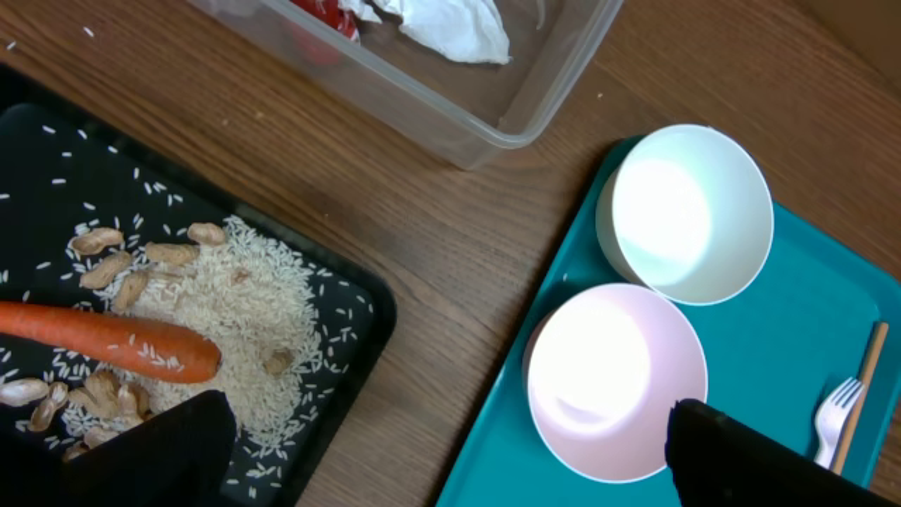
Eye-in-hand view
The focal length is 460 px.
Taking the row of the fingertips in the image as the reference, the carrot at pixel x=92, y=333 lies above it.
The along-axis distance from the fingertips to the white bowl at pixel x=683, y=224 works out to 25.1 centimetres.
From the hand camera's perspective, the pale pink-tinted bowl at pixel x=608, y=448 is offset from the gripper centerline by 17.8 centimetres down.
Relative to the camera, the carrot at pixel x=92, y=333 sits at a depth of 25.1 centimetres.
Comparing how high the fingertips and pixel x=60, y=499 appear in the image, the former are higher.
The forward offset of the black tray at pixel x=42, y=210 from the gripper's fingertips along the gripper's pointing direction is 17.9 centimetres.
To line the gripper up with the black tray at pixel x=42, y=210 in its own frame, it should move 24.1 centimetres left and 2.1 centimetres down.
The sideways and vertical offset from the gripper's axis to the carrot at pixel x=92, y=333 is 20.0 centimetres left and 7.7 centimetres down.
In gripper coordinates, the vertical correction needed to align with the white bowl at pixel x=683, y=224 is 6.0 centimetres down.
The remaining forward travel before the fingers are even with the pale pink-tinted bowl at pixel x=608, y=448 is 14.6 centimetres.
